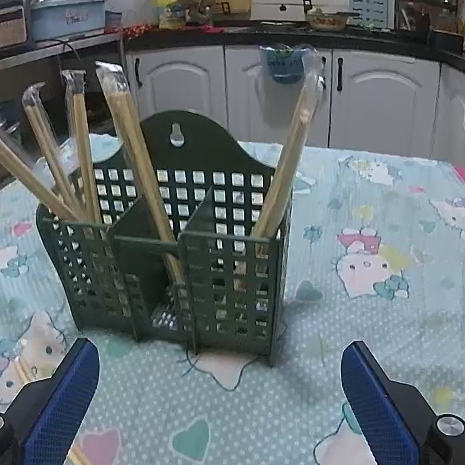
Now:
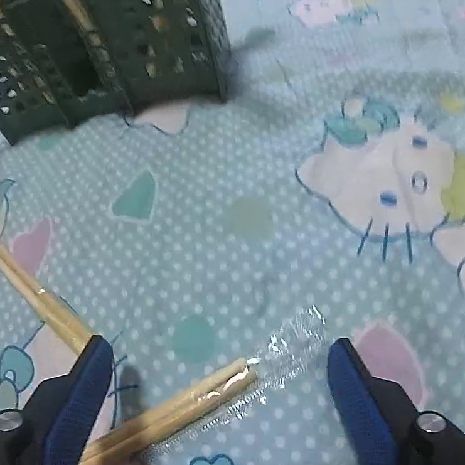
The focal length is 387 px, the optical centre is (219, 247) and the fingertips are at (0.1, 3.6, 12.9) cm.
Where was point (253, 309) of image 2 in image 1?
out of view
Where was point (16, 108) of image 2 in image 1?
[93, 306]
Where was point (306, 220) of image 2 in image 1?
out of view
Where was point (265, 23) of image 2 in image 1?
[314, 278]
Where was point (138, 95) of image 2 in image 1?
[204, 341]
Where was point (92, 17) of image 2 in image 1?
[186, 276]
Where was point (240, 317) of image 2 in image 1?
out of view
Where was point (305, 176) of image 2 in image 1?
[320, 455]
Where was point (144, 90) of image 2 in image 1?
[209, 339]
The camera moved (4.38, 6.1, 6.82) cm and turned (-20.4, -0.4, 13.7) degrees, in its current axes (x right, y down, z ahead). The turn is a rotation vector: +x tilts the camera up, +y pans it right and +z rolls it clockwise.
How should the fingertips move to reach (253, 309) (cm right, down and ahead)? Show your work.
Match in image 1: out of view, so can't triangulate
Estimated depth ≈ 13.6 cm
Right of the camera = (x - centre x) · depth / focal length = (253 - 219) · 13.6 / 387 = 1.2 cm
Down from the camera = (y - centre y) · depth / focal length = (309 - 247) · 13.6 / 387 = 2.2 cm
From the fingertips = (right, down, depth) - fingertips = (1.2, 2.2, 13.6) - (0.1, 3.6, 12.9) = (1.1, -1.4, 0.7) cm
Between the fingers? maybe
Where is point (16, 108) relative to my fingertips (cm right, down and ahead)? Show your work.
Match in image 1: (93, 306)
Lens distortion: too large to triangulate
Estimated depth ≈ 23.0 cm
Right of the camera ≈ -14.2 cm
Down from the camera ≈ -9.7 cm
From the fingertips = (right, down, depth) - fingertips = (-14.2, -9.7, 23.0) - (0.1, 3.6, 12.9) = (-14.3, -13.3, 10.1) cm
Between the fingers? no
